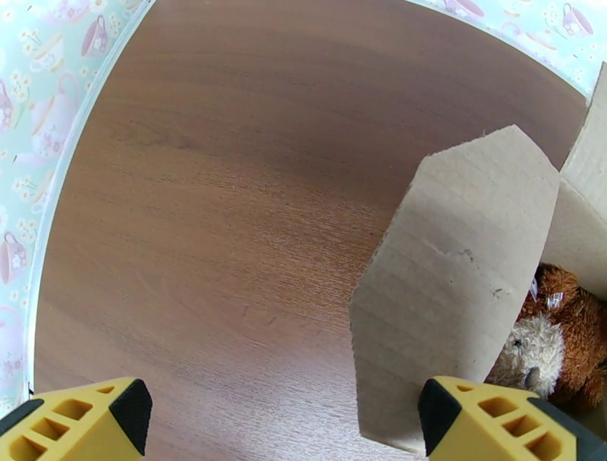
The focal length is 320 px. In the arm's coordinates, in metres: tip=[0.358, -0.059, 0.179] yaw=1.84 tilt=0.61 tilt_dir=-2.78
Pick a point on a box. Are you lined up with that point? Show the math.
Box: pixel (488, 210)
Spot straight below the gripper: (302, 323)
Offset right in the image ≈ 0.068 m
Offset up in the image ≈ 0.059 m
Image right, in the arm's axes = (cos(yaw), sin(yaw)) = (cos(1.84), sin(1.84)) = (-0.266, 0.964)
Image up, in the arm's axes = (-sin(yaw), cos(yaw)) = (-0.964, -0.266)
Move = offset right × image right + offset up × image up = 0.068 × (-0.266, 0.964) + 0.059 × (-0.964, -0.266) = (-0.075, 0.050) m
Target = tip + move = (0.358, -0.059) + (-0.075, 0.050) = (0.283, -0.009) m
Length of the move = √((-0.075)² + 0.050²) = 0.090 m
Lined up (within 0.02 m)? 0.090 ≥ 0.02, so no
